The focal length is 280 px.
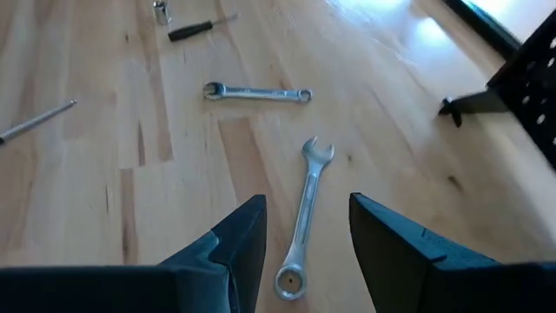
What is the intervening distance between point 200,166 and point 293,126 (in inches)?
3.81

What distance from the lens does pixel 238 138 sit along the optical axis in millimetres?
262

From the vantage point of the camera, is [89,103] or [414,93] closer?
[89,103]

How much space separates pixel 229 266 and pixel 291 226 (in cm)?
16.9

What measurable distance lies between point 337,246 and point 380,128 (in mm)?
137

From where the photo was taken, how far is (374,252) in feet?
0.27

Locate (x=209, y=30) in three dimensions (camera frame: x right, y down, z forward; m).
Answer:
(-0.090, -0.155, 0.342)

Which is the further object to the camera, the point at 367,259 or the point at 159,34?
the point at 159,34

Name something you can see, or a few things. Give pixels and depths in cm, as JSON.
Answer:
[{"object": "silver wrench", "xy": [304, 218], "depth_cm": 22.4}]

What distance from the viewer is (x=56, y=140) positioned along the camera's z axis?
237mm

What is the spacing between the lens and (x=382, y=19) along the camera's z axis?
1.329 feet

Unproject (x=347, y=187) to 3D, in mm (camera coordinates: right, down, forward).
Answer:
(56, 26, 249)

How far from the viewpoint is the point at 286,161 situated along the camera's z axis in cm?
25.5

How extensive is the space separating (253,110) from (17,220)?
20.3cm

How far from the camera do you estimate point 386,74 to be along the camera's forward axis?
34.0 centimetres

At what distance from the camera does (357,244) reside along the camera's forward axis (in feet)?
0.31

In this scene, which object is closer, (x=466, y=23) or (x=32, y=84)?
(x=32, y=84)

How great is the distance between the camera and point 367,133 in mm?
285
